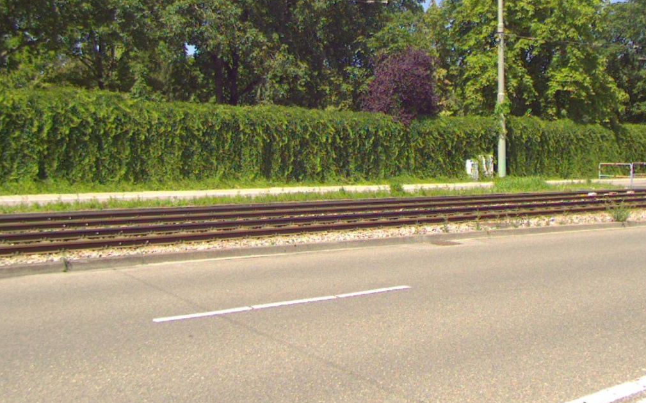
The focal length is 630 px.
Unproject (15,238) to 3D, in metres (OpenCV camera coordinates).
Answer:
(-5.14, 0.60, 10.43)

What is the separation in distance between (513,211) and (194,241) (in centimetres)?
888

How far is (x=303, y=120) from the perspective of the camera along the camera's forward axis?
80.0 feet

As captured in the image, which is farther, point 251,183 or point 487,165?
point 487,165

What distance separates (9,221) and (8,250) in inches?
125

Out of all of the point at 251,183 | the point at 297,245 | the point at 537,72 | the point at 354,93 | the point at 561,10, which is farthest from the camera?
the point at 537,72

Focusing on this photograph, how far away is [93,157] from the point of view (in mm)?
19939

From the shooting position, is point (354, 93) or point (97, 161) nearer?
point (97, 161)

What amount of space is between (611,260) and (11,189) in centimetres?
1557

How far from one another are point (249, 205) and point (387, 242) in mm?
6864

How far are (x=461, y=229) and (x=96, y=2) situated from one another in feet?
70.5

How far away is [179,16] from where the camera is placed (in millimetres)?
26421

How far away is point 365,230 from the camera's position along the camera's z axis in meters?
11.1

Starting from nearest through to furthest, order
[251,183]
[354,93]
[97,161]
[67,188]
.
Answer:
[67,188], [97,161], [251,183], [354,93]

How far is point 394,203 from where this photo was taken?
17.3 meters

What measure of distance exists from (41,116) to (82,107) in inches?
48.2

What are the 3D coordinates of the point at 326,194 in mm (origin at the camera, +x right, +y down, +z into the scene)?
(73, -201, 18864)

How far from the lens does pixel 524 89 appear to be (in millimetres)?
35357

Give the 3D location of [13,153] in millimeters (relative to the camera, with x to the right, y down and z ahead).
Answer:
(-9312, -1386, 18560)

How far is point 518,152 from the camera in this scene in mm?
31812

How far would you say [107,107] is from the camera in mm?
20005

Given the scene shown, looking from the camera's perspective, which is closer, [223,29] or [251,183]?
[251,183]

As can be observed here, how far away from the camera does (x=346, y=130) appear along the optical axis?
25555 mm
